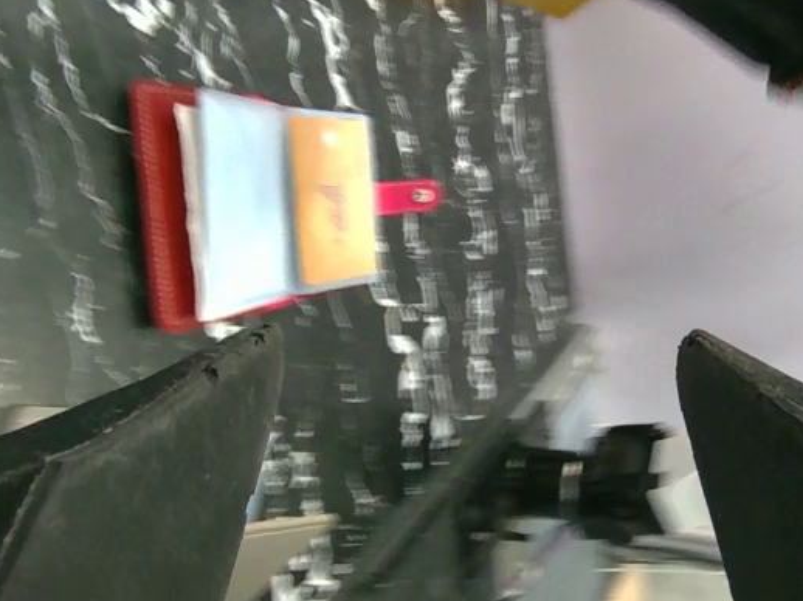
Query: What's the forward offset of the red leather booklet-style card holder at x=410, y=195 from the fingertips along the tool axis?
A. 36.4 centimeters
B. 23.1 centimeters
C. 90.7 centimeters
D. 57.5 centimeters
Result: B
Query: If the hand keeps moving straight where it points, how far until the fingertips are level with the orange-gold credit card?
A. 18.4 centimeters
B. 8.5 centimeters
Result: A
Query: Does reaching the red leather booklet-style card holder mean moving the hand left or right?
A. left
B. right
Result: A
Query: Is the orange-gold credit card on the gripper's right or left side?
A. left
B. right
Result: A
